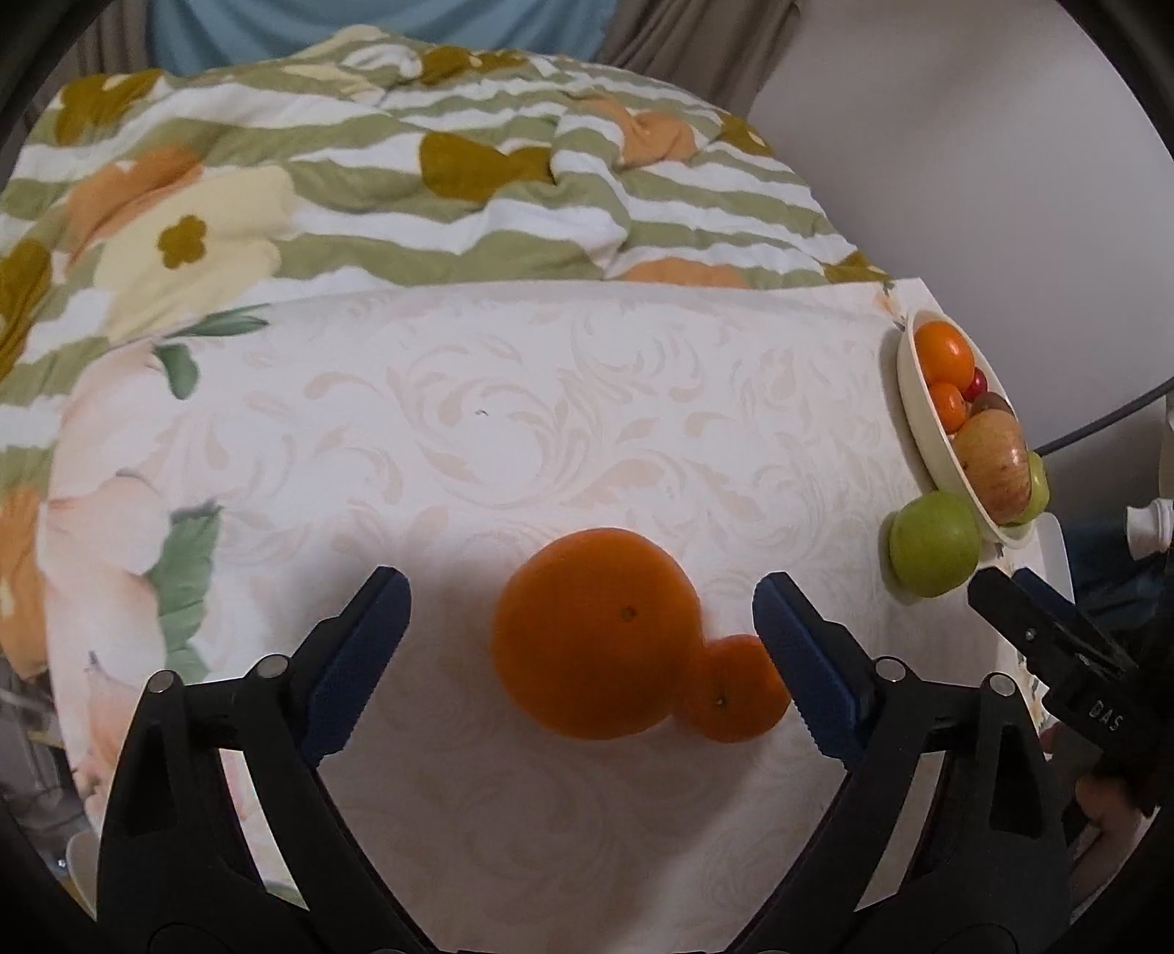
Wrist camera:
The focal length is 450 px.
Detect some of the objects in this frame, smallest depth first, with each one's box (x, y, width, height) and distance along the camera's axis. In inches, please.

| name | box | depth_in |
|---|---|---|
| large orange fruit | [492, 528, 209, 211] | 3.8 |
| large orange fruit | [677, 634, 114, 109] | 4.6 |
| green apple | [889, 491, 92, 107] | 6.3 |
| white bowl | [897, 310, 137, 237] | 8.2 |
| large orange fruit | [914, 320, 61, 71] | 9.2 |

